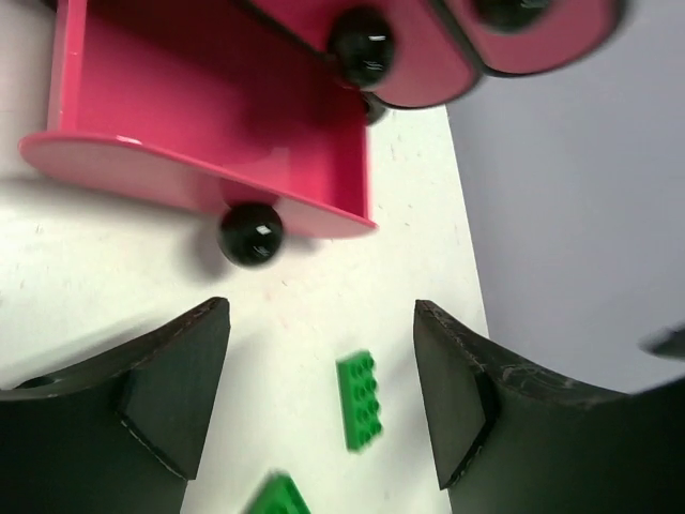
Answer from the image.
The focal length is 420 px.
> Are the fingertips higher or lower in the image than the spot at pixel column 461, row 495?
higher
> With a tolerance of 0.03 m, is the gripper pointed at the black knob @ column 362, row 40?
no
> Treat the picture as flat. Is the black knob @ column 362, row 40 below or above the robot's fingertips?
above
